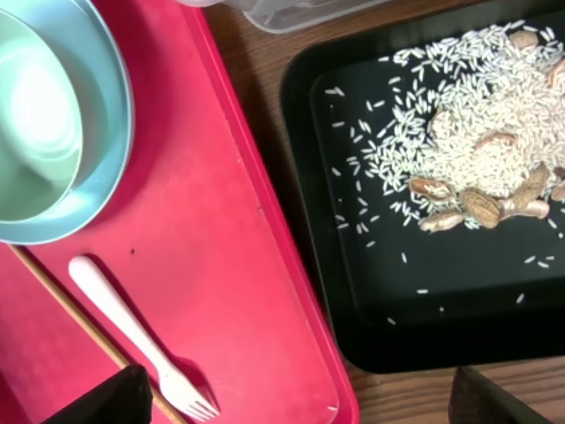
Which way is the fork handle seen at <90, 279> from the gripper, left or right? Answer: Left.
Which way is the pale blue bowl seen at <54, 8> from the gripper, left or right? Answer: Left.
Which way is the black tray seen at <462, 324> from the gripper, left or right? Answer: Right.
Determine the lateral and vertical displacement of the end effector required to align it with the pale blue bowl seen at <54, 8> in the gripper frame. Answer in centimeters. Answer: Left by 14.4 cm; up by 8.3 cm.
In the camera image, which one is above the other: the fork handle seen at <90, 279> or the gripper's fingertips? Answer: The fork handle seen at <90, 279>.
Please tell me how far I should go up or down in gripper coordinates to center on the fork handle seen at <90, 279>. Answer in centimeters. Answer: Down by 9.1 cm.
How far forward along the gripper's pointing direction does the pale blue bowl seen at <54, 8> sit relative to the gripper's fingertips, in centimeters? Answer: 20.8 cm.
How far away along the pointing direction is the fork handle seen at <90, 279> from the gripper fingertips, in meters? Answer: 0.192 m.
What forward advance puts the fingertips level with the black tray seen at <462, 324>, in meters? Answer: 0.155 m.
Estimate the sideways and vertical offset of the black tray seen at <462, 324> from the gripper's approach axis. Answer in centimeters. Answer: Right by 10.3 cm; down by 10.0 cm.
